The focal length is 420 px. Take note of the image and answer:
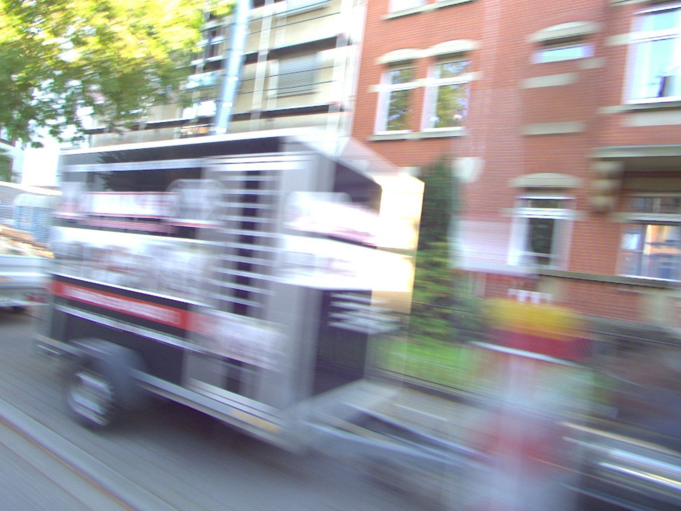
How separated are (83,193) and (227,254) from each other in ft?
6.32

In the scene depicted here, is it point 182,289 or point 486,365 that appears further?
point 486,365

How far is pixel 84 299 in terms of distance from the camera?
3730 mm

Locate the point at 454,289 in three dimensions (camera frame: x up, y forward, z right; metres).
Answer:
(-0.87, 11.29, 3.04)

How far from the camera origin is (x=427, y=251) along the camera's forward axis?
378 inches

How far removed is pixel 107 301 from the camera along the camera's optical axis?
3.59 meters

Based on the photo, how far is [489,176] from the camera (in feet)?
7.85

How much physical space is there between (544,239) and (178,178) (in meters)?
15.0

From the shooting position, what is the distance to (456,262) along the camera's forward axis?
9.07 m

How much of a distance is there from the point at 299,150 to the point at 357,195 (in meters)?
0.63

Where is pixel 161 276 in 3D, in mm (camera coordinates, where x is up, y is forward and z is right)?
(-156, 3239, -1403)

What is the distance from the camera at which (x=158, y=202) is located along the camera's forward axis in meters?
3.30

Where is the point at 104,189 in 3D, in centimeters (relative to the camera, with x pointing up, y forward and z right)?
(57, 372, -212)

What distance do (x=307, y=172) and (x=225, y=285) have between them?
35.4 inches

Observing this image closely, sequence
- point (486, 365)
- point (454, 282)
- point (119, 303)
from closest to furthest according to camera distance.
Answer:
point (119, 303) → point (486, 365) → point (454, 282)

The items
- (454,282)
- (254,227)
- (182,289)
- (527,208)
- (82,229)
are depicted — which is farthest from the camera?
(527,208)

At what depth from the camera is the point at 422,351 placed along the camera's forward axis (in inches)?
294

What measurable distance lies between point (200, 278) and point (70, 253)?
6.01 feet

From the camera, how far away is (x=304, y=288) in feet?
8.67

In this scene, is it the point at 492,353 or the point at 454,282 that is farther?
the point at 454,282

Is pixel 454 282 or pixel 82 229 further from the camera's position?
pixel 454 282

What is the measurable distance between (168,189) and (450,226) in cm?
741

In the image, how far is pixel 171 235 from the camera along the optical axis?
3179 millimetres
